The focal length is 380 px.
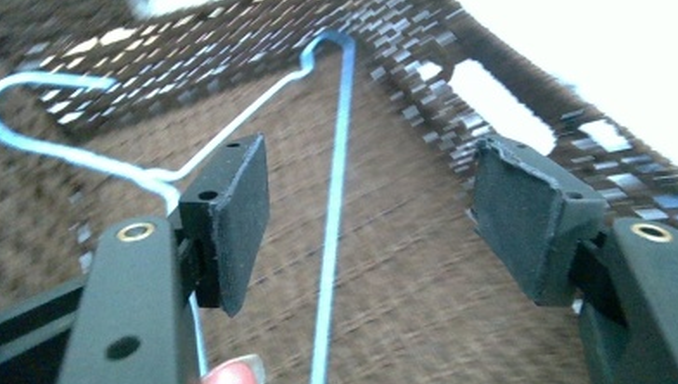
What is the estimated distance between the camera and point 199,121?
304 millimetres

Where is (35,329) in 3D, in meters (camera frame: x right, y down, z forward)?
(-0.055, 0.025, 0.069)

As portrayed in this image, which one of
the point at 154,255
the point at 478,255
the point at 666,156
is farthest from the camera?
the point at 478,255

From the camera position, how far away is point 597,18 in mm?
408

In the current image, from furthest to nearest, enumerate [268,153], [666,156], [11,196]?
[268,153]
[11,196]
[666,156]

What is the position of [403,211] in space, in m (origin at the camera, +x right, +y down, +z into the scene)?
(0.046, 0.014, 0.264)

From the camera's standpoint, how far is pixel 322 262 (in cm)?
24.3

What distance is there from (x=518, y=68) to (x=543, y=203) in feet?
0.47

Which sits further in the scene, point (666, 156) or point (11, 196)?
point (11, 196)

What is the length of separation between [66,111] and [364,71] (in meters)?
0.23

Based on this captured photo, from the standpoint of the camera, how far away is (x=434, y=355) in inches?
8.40

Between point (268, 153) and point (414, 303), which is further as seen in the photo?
point (268, 153)

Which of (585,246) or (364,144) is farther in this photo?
(364,144)

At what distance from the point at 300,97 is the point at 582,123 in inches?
8.39

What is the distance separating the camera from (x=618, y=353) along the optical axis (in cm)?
6.6

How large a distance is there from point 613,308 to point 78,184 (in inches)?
12.19

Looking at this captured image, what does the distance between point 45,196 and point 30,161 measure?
2.3 cm

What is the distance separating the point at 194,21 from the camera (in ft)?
0.94

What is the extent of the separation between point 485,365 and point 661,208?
0.12m

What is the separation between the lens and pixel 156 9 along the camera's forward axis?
0.873ft

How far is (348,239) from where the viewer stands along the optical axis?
0.25 metres

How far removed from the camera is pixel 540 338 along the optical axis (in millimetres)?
218

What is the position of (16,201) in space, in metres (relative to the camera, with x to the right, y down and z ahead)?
(-0.163, 0.005, 0.192)
